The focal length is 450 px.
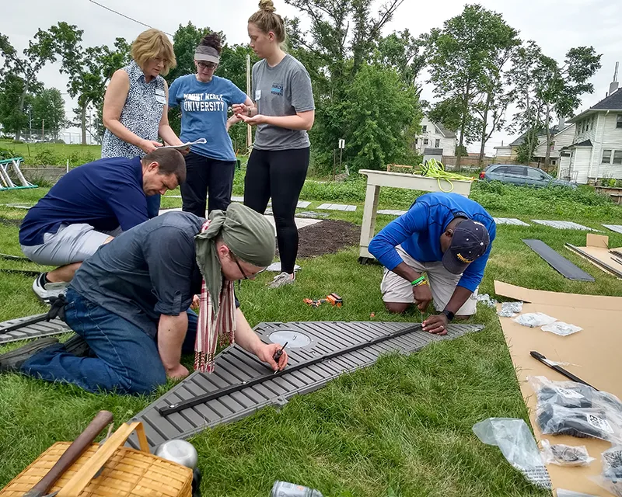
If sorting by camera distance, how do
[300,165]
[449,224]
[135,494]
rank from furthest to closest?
[300,165], [449,224], [135,494]

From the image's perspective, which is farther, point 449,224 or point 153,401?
point 449,224

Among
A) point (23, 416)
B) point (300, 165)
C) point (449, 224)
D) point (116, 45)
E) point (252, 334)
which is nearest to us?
point (23, 416)

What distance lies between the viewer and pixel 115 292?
80.4 inches

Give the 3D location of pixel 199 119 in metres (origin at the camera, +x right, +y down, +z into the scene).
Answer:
(-0.87, -1.00, 3.54)

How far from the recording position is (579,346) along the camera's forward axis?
2754 mm

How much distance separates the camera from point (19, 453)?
60.1 inches

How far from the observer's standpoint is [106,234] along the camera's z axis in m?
2.82

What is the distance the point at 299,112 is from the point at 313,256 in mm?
1688

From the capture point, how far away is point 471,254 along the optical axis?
259 centimetres

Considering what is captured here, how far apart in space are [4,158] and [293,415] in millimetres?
11345

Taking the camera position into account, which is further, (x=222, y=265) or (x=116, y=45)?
(x=116, y=45)

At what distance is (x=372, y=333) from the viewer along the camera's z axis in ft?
8.93

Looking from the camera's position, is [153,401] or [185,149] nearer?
[153,401]

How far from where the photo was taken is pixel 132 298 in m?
2.07

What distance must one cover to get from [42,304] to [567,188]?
15141mm

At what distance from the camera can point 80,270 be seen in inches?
82.0

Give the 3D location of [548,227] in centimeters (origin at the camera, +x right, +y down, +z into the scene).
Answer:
(390, -35, 745)

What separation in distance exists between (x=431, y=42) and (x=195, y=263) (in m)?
39.2

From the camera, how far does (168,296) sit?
186 centimetres

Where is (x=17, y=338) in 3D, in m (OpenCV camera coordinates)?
(-1.50, 0.46, 2.32)

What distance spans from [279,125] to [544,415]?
7.79 feet

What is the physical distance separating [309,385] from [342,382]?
7.0 inches
